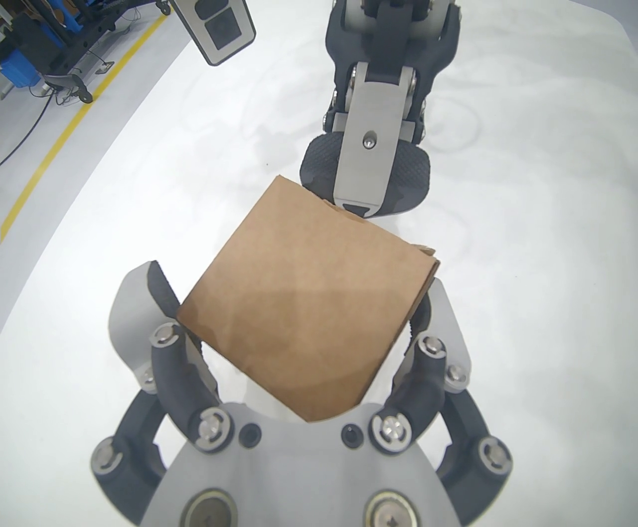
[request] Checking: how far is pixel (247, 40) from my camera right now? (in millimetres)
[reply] 132 millimetres.
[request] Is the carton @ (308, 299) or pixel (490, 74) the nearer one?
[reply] The carton @ (308, 299).
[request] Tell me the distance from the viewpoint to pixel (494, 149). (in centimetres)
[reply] 20.4 centimetres.
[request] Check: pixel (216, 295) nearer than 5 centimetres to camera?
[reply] No.
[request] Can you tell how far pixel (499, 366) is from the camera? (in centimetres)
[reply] 15.0 centimetres.
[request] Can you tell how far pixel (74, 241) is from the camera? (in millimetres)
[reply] 220 millimetres.
